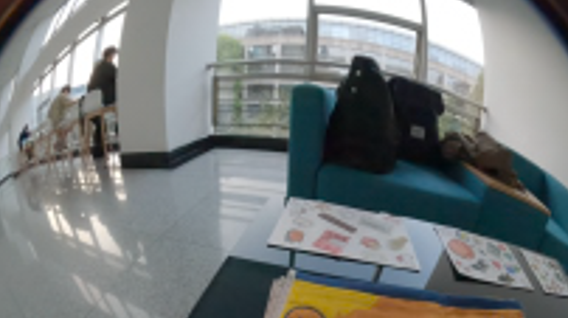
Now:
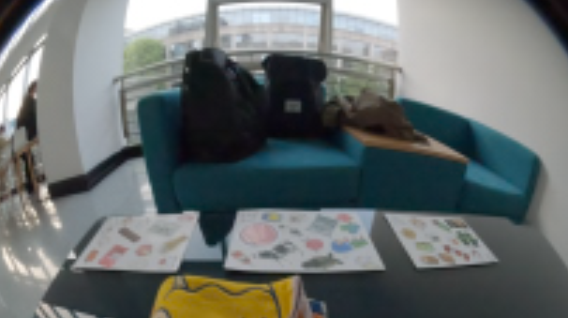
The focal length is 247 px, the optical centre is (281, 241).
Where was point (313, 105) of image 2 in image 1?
[435, 136]
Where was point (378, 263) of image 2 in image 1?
[529, 285]
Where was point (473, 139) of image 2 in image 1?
[546, 190]
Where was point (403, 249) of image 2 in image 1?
[536, 277]
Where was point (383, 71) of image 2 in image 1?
[471, 109]
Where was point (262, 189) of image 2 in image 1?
[405, 207]
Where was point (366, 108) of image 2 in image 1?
[487, 151]
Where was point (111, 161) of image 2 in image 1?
[196, 147]
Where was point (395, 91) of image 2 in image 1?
[478, 130]
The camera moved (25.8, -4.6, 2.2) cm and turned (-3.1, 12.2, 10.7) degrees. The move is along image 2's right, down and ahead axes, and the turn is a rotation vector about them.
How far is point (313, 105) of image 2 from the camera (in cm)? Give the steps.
Match in image 1: (435, 136)
Lens distortion: too large to triangulate
Depth by eye ≈ 96.3 cm
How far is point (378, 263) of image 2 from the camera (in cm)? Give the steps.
Match in image 1: (529, 285)
Lens distortion: too large to triangulate
Depth by eye ≈ 32.0 cm
